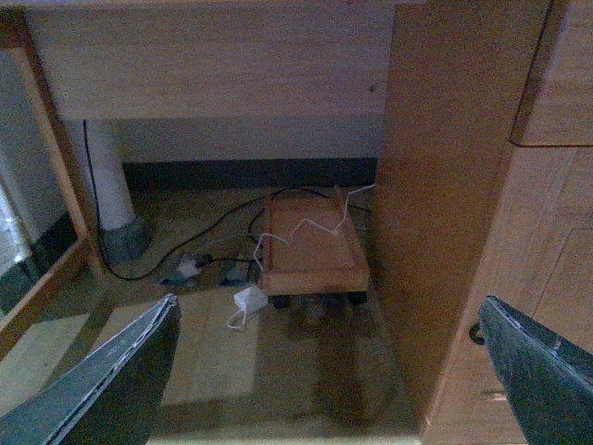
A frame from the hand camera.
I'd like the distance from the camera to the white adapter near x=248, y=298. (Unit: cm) 88.7 centimeters.
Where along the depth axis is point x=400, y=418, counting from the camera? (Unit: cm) Looks like 65.6 centimeters.
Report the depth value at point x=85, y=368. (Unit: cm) The camera is 7.2 centimeters from point x=85, y=368.
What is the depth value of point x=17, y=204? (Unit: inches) 30.7 inches from the camera.
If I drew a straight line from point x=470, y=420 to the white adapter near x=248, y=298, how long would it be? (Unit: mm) Approximately 516 millimeters.
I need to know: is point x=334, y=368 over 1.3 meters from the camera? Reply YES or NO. NO
